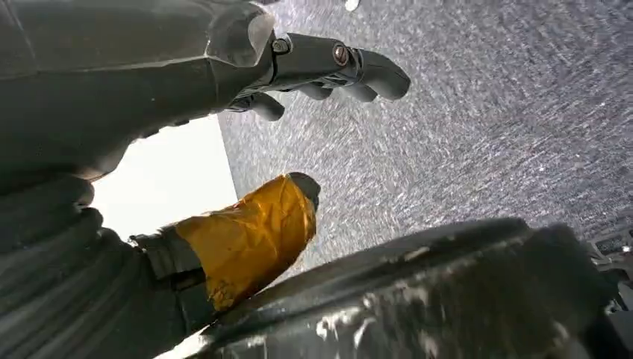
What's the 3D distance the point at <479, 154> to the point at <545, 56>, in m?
Roughly 0.170 m in a straight line.

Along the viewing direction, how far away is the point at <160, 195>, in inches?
Somewhere near 45.3 in.

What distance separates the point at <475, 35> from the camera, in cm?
Approximately 53.9 cm.

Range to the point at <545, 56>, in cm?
It's 46.2 cm away.

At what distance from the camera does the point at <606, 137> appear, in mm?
That's 414 mm.

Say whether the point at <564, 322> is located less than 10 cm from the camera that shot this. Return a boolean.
true

